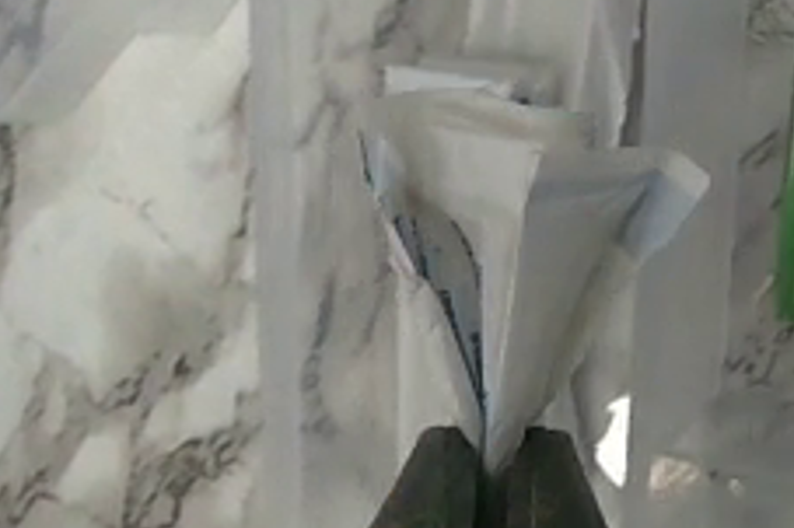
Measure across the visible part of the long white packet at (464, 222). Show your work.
Actual size: about 3.1 cm
Edge pixels: (364, 150), (596, 318)
Apparent size = sqrt((596 - 364)^2 + (318 - 150)^2) = 286 px
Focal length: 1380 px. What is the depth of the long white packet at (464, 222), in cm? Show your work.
Distance from the camera = focal length * actual size / apparent size = 1380 * 3.1 / 286 = 15.0 cm
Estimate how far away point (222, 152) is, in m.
0.214
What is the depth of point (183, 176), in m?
0.219
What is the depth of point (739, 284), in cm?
17.9
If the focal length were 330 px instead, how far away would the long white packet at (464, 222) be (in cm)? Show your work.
Distance from the camera = focal length * actual size / apparent size = 330 * 3.1 / 286 = 3.6 cm
